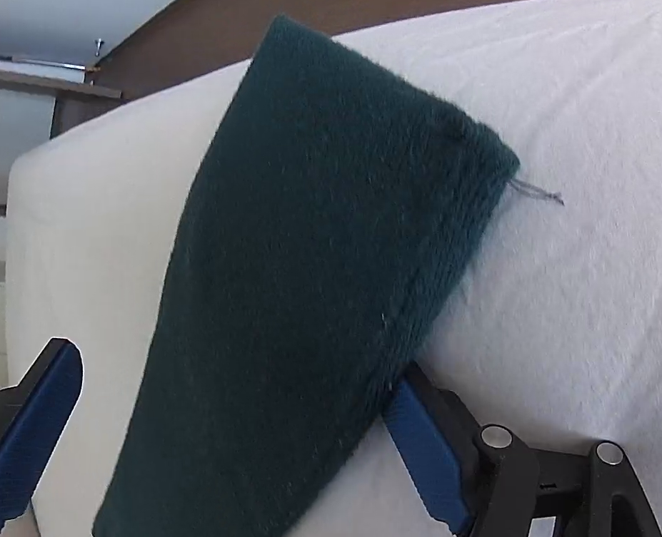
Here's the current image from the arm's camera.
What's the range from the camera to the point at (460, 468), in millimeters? 85 millimeters or so.
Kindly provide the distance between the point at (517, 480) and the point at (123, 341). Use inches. My estimate is 14.7 inches.
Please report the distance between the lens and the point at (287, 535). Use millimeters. Somewhere near 215 millimeters.
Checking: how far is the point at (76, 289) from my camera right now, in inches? I'd estimate 18.8 inches.
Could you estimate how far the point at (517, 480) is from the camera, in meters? 0.079 meters from the camera.
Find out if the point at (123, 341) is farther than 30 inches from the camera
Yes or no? No.
